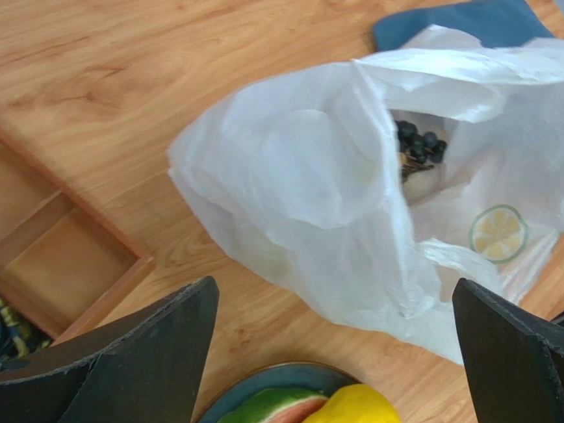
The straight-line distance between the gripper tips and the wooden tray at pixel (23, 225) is 0.302 m.
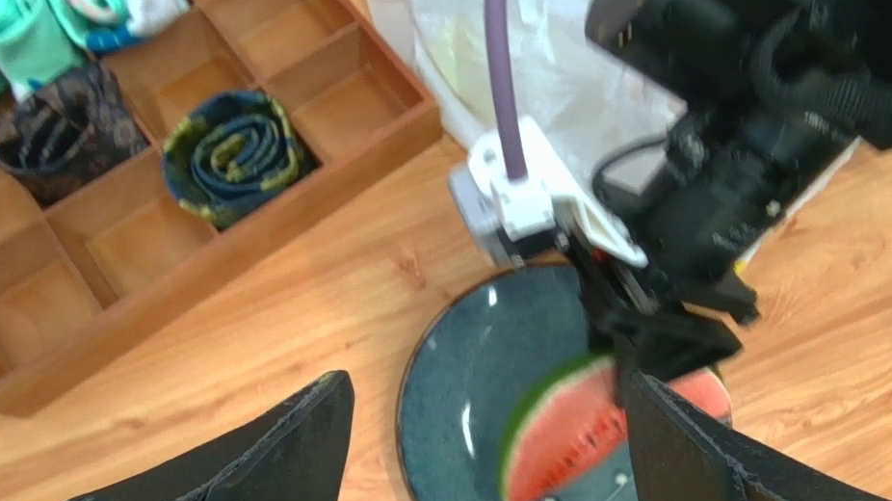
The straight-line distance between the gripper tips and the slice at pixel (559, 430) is 0.216 m.
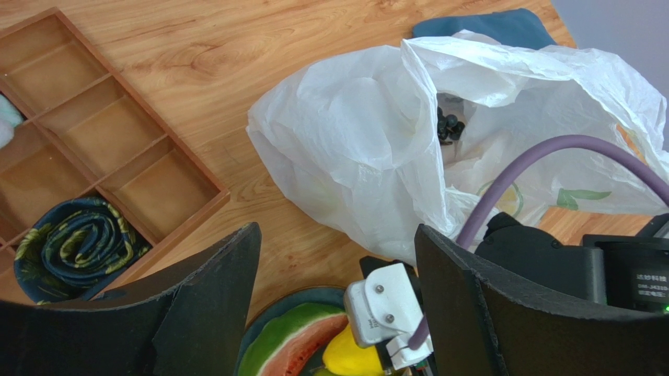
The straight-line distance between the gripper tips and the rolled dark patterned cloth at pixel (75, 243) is 0.295 m.
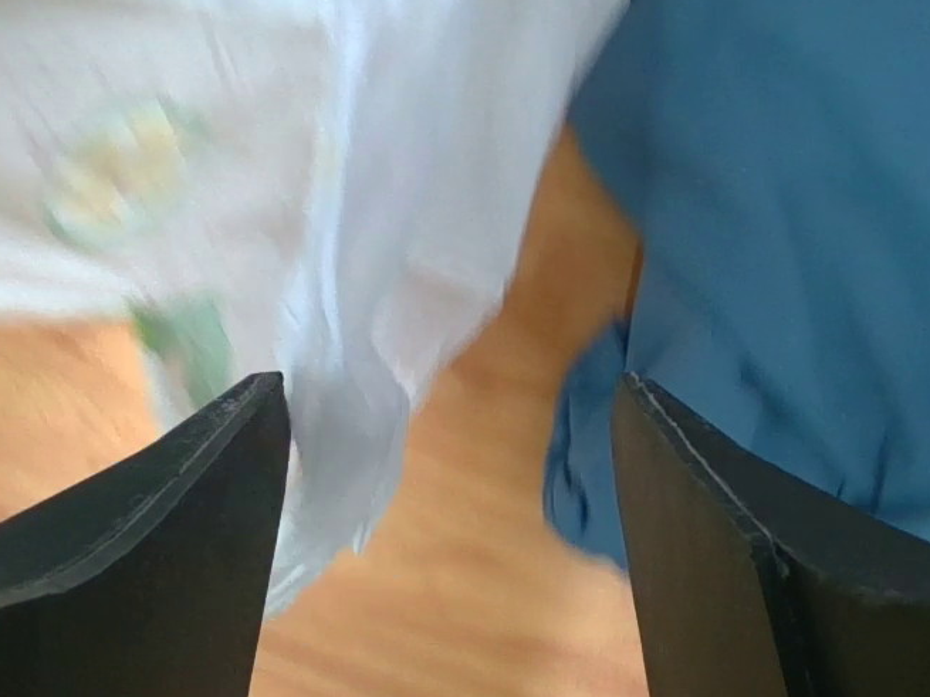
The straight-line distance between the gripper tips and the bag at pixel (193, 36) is 0.226 m.
